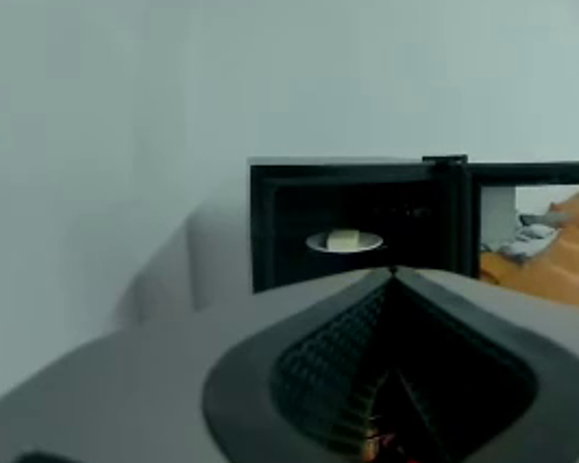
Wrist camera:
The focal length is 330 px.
| the spot at (471, 244) distance to camera (cm) | 56 |
| plate in frame | Yes. |
| Euclidean distance the spot at (532, 20) to the spot at (244, 179) (cm) | 144 |
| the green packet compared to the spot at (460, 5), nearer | Not found. |
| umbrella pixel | Umbrella not found. |
